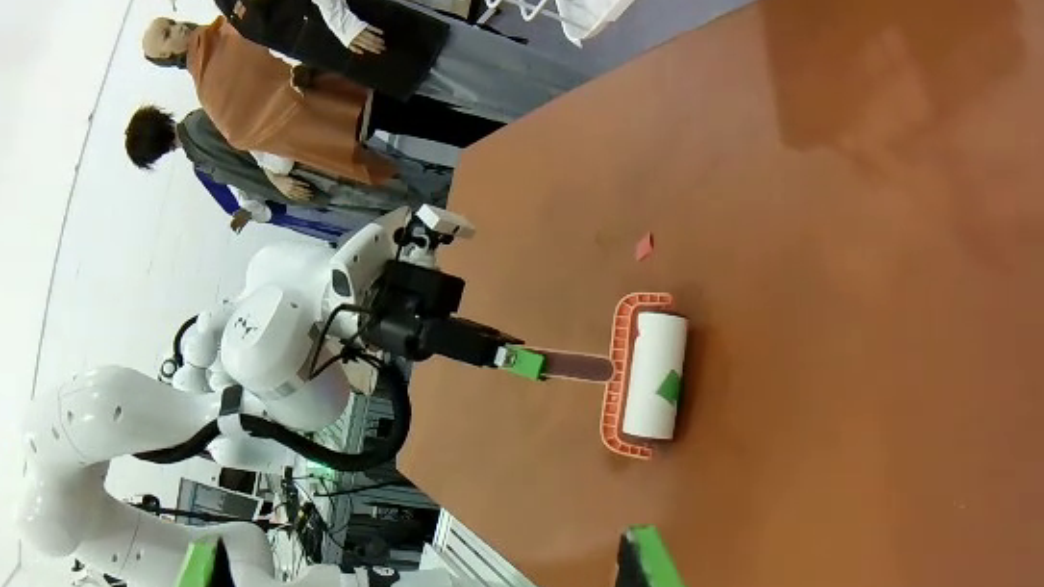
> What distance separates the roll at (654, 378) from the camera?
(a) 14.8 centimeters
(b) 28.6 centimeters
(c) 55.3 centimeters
(c) 55.3 centimeters
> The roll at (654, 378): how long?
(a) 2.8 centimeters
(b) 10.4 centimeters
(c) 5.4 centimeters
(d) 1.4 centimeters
(b) 10.4 centimeters
